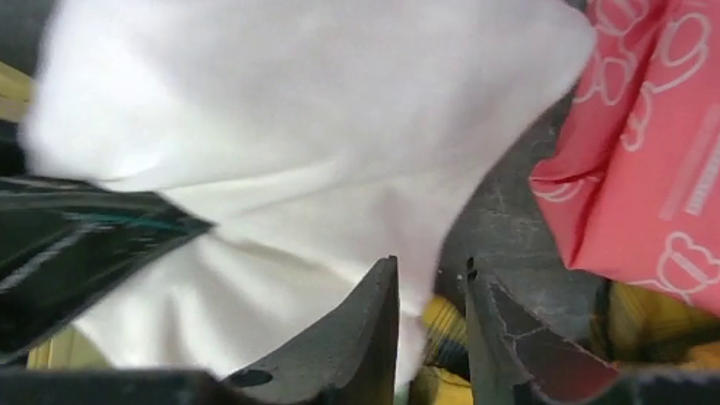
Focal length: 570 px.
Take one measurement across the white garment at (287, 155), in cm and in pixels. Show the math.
Actual span ≈ 13.5 cm
Endpoints: (36, 90), (464, 201)
Span in pixels = √((464 − 36)² + (201 − 90)²) = 442 px
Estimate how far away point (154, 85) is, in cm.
15.0
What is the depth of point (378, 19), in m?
0.161
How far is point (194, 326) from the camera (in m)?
0.192
